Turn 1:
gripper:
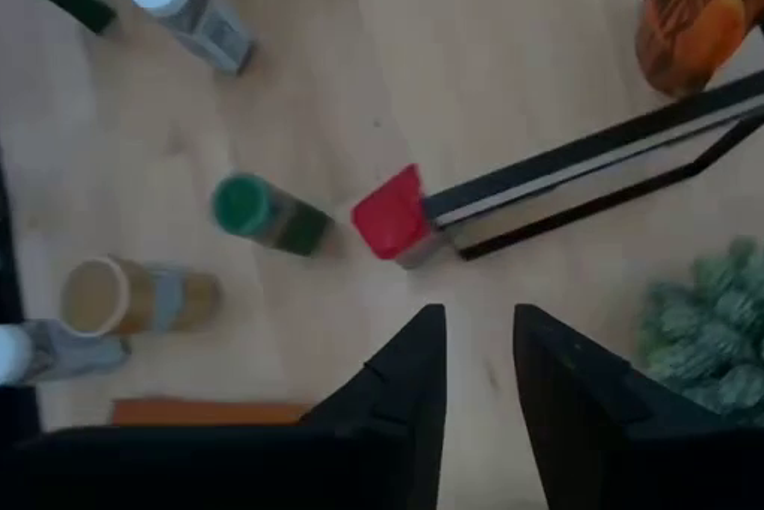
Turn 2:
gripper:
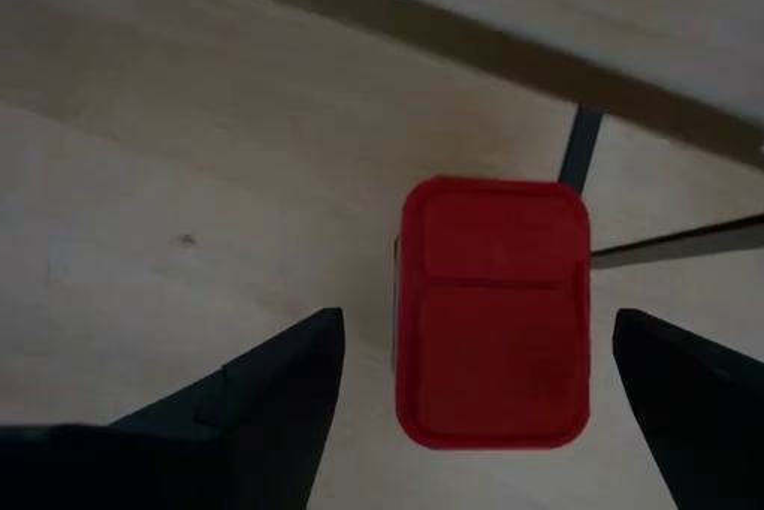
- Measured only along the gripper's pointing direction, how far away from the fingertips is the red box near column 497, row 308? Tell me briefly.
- Around 0.6 cm forward.
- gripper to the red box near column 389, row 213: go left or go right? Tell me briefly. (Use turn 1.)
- Left, I think.
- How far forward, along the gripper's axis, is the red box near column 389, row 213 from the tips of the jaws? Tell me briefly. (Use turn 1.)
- 22.9 cm ahead.
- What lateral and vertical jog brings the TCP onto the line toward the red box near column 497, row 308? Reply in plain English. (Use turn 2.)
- 0.4 cm right and 0.0 cm up in the gripper's own frame.
